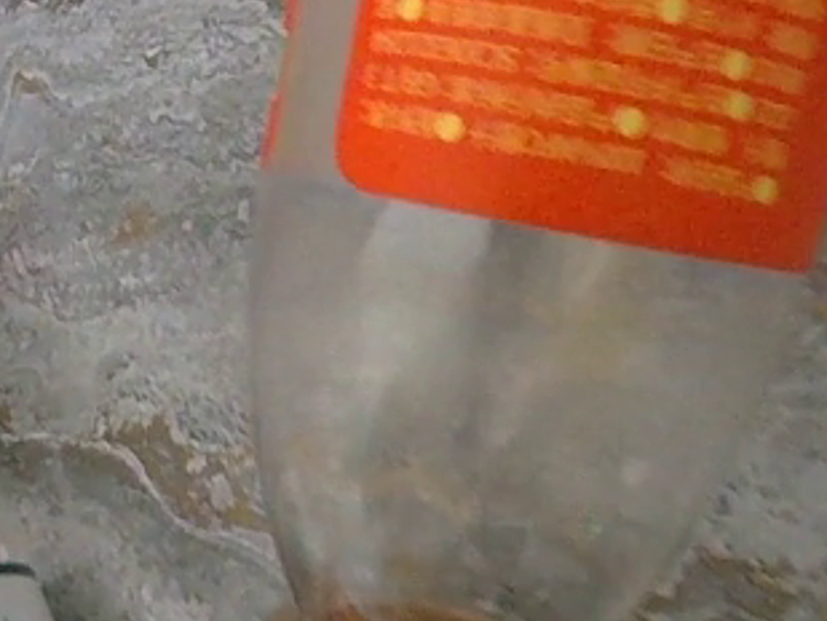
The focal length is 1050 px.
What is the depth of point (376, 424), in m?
0.101
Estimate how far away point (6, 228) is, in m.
0.200
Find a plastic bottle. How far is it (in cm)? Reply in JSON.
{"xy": [587, 1], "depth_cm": 8.2}
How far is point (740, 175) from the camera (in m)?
0.086
